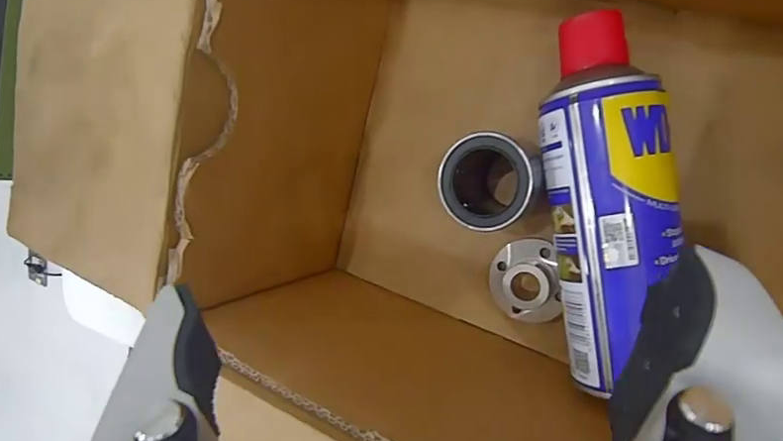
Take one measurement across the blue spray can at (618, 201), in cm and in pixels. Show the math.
Physical span ~ 6.2 cm
Edges: (552, 211), (678, 194)
Span in the image = sqrt((678 - 552)**2 + (211 - 194)**2) = 127 px
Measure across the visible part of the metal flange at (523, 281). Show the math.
Physical span ~ 5.6 cm
Edges: (517, 239), (530, 324)
Span in the image = sqrt((530 - 517)**2 + (324 - 239)**2) = 86 px
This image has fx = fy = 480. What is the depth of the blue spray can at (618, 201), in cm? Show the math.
Distance = focal length * physical span / span in the image = 480 * 6.2 / 127 = 23.4 cm
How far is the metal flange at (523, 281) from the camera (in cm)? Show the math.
Distance = focal length * physical span / span in the image = 480 * 5.6 / 86 = 31.3 cm
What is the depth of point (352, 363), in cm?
25.9
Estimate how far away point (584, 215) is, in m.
0.234
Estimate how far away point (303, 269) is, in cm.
34.1
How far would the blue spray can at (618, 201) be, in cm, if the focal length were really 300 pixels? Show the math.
Distance = focal length * physical span / span in the image = 300 * 6.2 / 127 = 14.6 cm
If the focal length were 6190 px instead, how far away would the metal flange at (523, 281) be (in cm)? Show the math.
Distance = focal length * physical span / span in the image = 6190 * 5.6 / 86 = 403.1 cm
